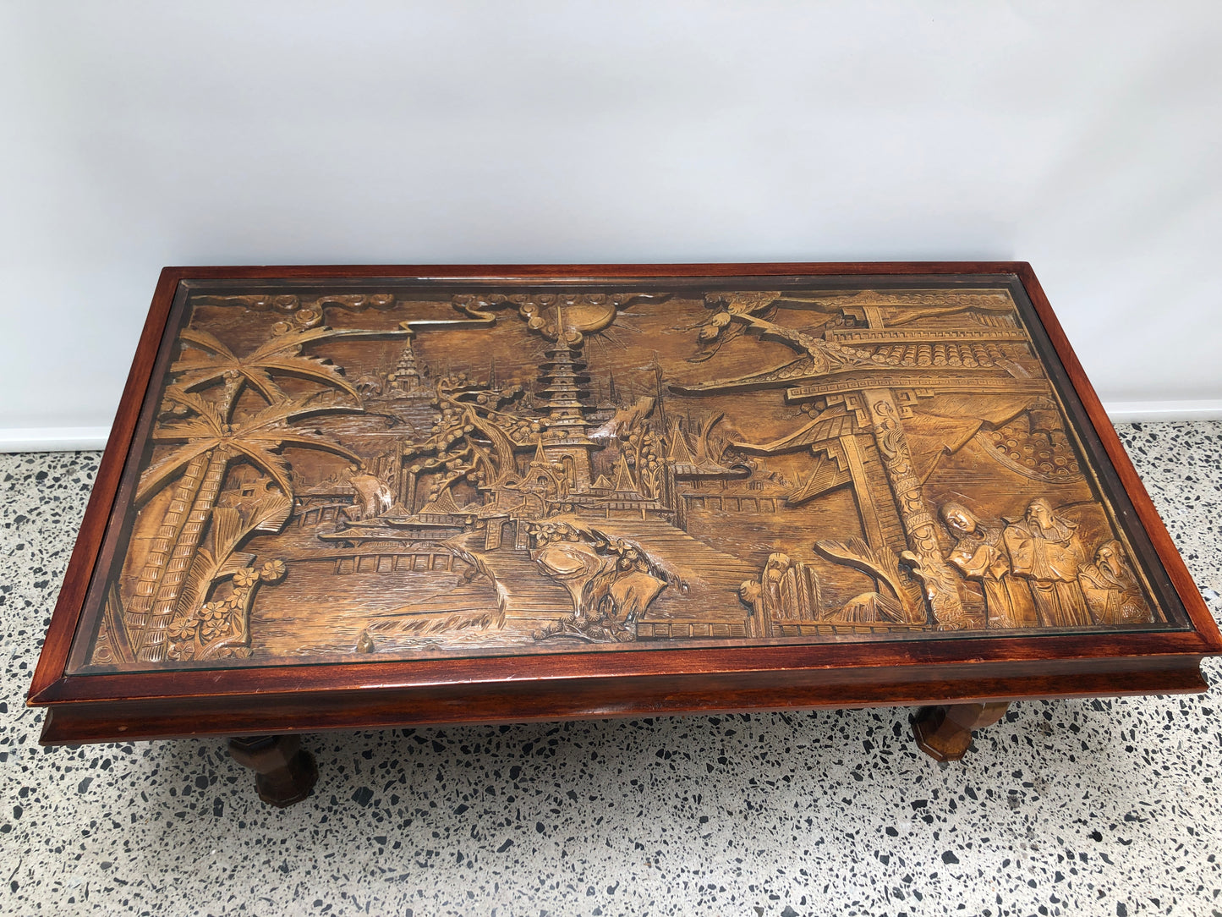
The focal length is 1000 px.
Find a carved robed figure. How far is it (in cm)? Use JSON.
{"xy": [1049, 564], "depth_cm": 100.8}
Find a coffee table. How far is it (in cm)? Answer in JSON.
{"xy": [603, 511], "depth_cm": 103.5}
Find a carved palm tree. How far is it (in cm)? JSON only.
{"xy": [217, 453], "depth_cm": 105.1}
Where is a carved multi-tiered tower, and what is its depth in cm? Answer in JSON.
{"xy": [566, 408], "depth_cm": 111.3}
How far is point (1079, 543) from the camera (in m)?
1.025
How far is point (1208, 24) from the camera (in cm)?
108.3
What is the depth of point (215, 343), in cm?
113.1
